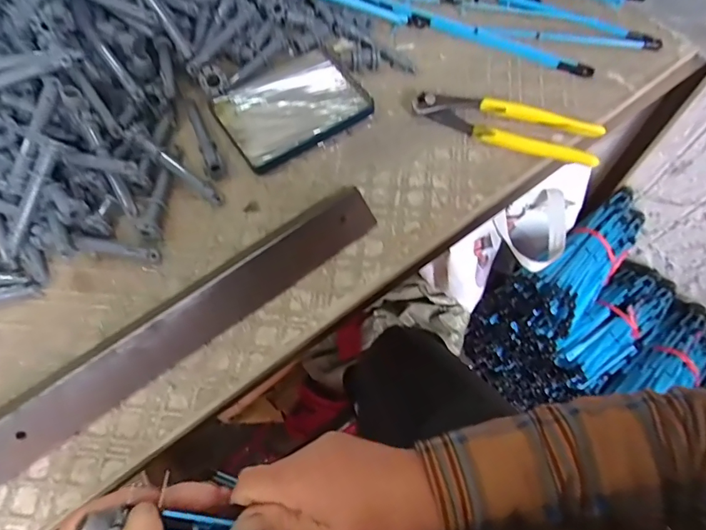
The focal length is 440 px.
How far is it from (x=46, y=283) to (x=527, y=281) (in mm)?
629

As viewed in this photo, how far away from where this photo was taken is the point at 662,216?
772mm

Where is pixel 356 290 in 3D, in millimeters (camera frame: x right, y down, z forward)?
(3, 20, 339)

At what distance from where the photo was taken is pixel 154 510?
9.08 inches

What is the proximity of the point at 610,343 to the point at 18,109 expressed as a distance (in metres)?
0.858

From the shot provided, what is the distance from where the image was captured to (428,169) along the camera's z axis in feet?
1.266

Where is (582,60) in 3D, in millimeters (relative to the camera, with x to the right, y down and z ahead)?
(224, -199, 426)

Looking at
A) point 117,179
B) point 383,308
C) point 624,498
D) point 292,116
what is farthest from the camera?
point 383,308

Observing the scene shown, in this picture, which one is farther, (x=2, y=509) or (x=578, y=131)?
(x=578, y=131)

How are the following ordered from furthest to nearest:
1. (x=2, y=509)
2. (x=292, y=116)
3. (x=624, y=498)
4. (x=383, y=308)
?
(x=383, y=308)
(x=292, y=116)
(x=2, y=509)
(x=624, y=498)

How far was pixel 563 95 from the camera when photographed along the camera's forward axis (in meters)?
0.413

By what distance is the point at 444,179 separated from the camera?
1.243 feet

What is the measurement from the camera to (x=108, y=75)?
0.404 m

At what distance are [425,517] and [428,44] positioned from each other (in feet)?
1.390

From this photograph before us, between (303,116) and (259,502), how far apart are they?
1.048 feet

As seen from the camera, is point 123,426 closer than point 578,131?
Yes

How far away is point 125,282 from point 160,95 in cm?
17.5

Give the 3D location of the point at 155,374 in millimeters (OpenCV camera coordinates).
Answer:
(-138, 77, 316)

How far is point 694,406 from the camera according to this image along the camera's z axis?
10.24 inches

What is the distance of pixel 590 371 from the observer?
2.407 ft

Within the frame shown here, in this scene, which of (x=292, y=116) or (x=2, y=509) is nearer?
(x=2, y=509)

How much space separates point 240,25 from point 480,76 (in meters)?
0.237

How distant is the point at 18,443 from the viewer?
290mm
